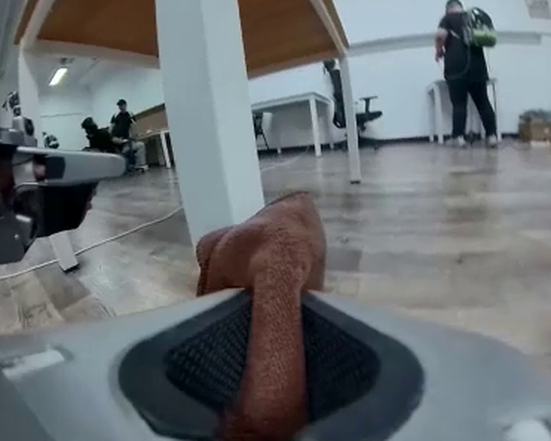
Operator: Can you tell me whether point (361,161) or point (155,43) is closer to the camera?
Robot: Point (155,43).
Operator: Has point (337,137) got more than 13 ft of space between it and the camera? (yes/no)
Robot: No.
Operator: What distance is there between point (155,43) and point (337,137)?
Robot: 9.3 ft.
